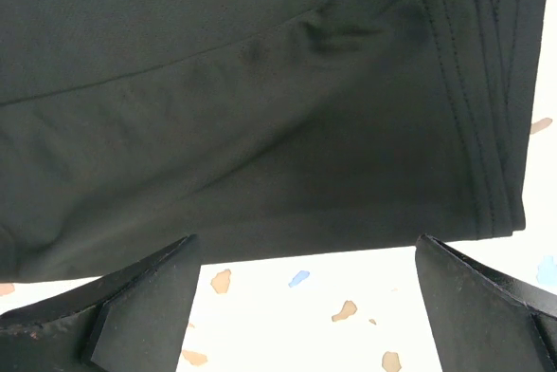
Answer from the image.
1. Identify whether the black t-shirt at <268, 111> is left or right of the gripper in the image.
Left
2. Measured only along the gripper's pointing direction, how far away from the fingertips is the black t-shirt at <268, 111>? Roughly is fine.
Approx. 6 centimeters
